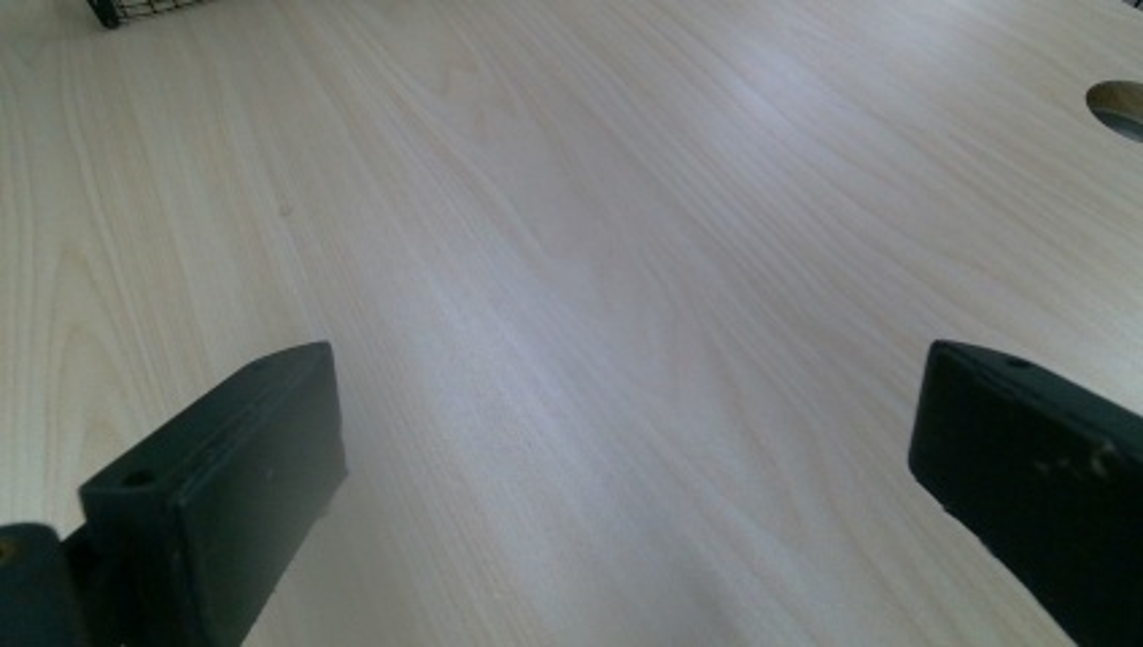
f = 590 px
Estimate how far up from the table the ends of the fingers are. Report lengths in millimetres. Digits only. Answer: 71
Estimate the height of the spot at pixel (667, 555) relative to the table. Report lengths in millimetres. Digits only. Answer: 0
